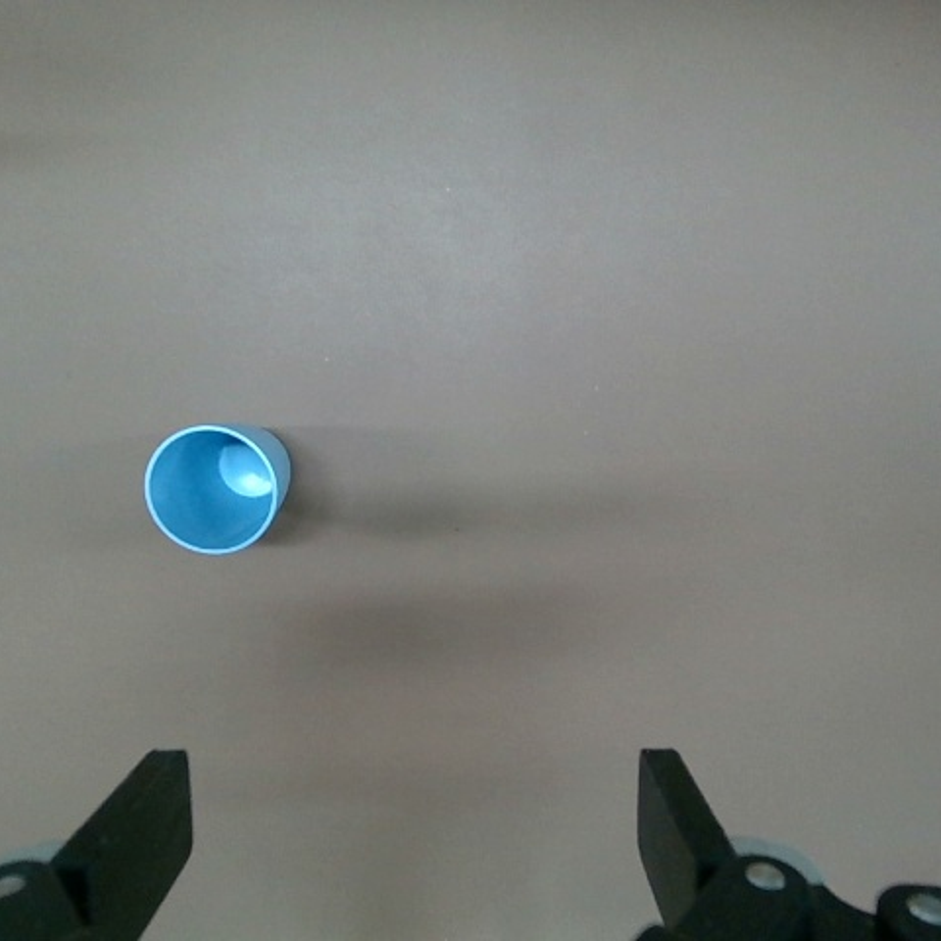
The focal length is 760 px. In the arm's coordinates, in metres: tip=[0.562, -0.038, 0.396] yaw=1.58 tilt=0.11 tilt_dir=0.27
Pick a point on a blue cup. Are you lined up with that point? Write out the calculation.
Blue cup: at (216, 479)
Where the gripper would land: (434, 457)
Offset right in the image ≈ -0.157 m
Offset up in the image ≈ -0.009 m
Image right, in the arm's axes = (cos(yaw), sin(yaw)) = (cos(1.58), sin(1.58)) = (-0.009, 1.000)
Image up, in the arm's axes = (-sin(yaw), cos(yaw)) = (-1.000, -0.009)
Move = offset right · image right + offset up · image up = -0.157 · (-0.009, 1.000) + (-0.009) · (-1.000, -0.009) = (0.010, -0.157) m
Target = tip + move = (0.562, -0.038) + (0.010, -0.157) = (0.572, -0.195) m
Distance to move = √(0.010² + (-0.157)²) = 0.157 m
Lined up (within 0.02 m)? 0.157 ≥ 0.02, so no
